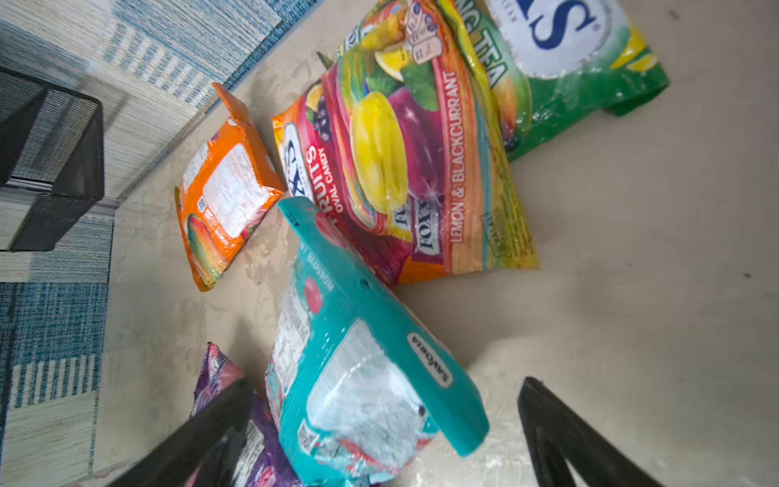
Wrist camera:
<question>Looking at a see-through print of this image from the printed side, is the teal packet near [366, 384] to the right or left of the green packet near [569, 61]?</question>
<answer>left</answer>
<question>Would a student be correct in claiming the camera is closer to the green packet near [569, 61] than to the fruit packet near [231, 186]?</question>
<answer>yes</answer>
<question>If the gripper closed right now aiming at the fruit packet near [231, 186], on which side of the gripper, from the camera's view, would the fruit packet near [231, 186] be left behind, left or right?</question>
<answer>left</answer>
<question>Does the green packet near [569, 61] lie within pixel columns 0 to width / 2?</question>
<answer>no</answer>
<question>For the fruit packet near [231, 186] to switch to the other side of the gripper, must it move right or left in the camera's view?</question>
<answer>right</answer>
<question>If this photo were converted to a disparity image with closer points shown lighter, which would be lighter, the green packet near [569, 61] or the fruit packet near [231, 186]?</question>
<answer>the green packet</answer>
